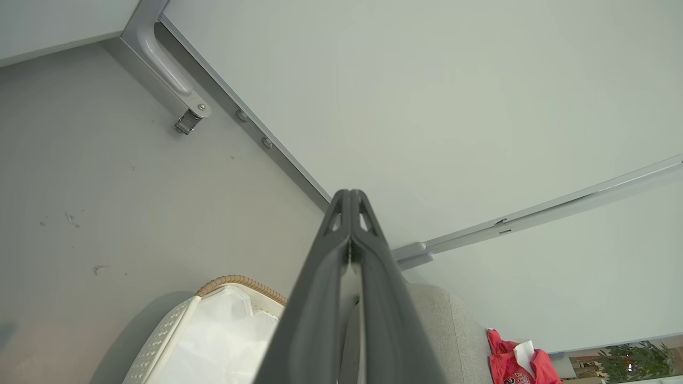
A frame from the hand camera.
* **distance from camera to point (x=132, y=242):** 17.0in
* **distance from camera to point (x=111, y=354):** 13.9in
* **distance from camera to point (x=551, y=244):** 32.0in
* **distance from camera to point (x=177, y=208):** 20.5in
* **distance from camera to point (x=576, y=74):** 20.3in
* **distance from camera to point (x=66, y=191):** 15.1in
